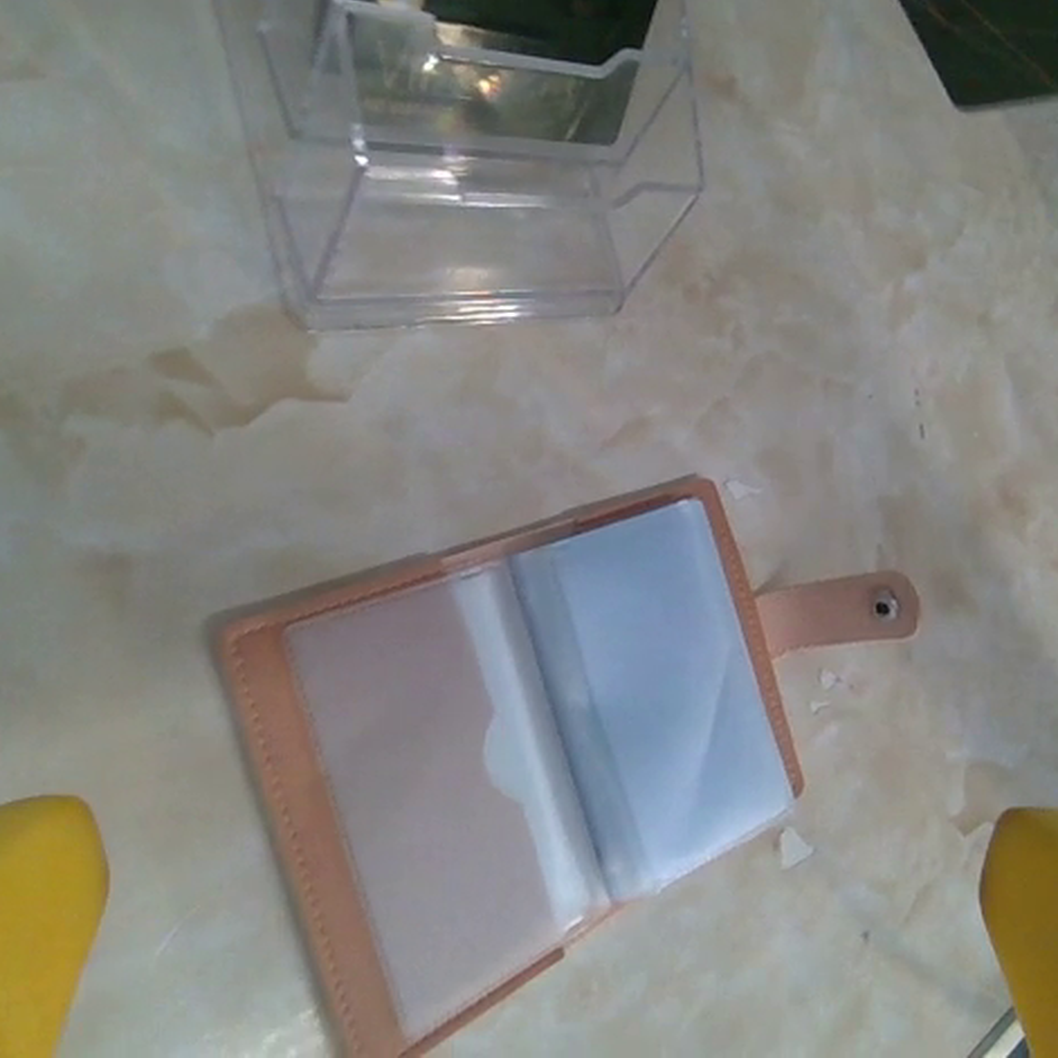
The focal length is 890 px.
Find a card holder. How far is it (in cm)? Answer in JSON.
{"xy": [513, 731], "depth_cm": 22.0}
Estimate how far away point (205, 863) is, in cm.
18.3
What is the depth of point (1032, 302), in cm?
42.8
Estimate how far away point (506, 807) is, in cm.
21.5
